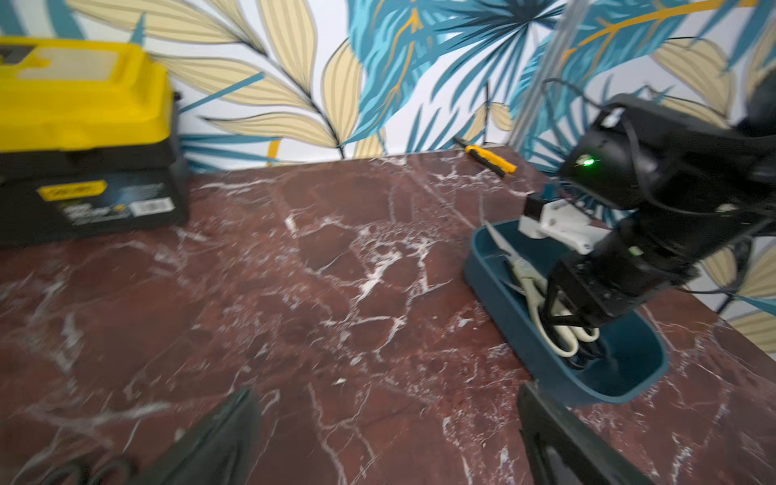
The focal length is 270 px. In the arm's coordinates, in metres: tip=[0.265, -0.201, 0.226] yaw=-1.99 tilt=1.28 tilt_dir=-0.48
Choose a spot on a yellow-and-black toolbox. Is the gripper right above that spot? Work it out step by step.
Yellow-and-black toolbox: pixel (93, 164)
Going straight down, the gripper lands at: (339, 483)
Offset right in the picture ≈ -0.310 m
Offset up in the picture ≈ 0.239 m
Picture right, in the arm's axes = (cos(yaw), sin(yaw)) = (cos(-1.99), sin(-1.99)) = (-0.407, -0.913)
Picture up, in the arm's axes = (-sin(yaw), cos(yaw)) = (0.913, -0.407)
Move = offset right × picture right + offset up × picture up = -0.310 × (-0.407, -0.913) + 0.239 × (0.913, -0.407) = (0.344, 0.186) m
Goal = tip + move = (0.265, -0.201) + (0.344, 0.186) = (0.609, -0.015) m
Length of the move = √(0.344² + 0.186²) = 0.391 m
Lined up (within 0.02 m)? 0.391 ≥ 0.02, so no
